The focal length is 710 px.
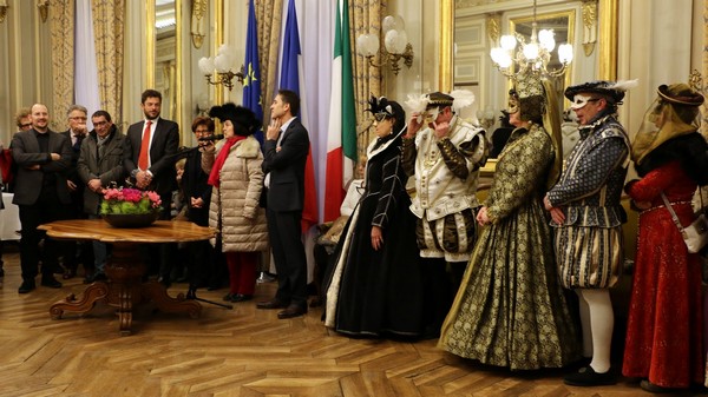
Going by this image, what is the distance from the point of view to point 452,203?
3.87 meters

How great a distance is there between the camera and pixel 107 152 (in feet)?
18.6

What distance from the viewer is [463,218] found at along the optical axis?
3867mm

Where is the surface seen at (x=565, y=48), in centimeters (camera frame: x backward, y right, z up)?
(-457, 137, 97)

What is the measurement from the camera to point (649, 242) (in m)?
3.27

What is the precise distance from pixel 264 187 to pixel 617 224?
2570 mm

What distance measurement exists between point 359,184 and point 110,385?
8.20 feet

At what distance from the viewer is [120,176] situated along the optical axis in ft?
18.4

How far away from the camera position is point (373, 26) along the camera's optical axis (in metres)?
5.46

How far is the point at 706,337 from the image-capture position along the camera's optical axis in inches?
125

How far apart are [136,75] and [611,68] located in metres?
5.71

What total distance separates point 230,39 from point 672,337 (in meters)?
5.14

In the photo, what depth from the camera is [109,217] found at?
4.39m

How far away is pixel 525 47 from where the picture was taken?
4.76 metres

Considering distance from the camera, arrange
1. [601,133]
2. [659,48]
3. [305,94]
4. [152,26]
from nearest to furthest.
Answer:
[601,133] < [659,48] < [305,94] < [152,26]

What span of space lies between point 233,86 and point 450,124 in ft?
11.0

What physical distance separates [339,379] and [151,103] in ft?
10.3

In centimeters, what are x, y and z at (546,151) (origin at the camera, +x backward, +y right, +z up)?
(-349, 95, 23)

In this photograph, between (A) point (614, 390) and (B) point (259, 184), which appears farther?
(B) point (259, 184)

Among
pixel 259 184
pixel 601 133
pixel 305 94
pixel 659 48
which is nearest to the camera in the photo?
pixel 601 133

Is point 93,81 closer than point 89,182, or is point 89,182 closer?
point 89,182

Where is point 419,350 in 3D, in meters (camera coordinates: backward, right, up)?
(-3.96, 0.37, -0.85)
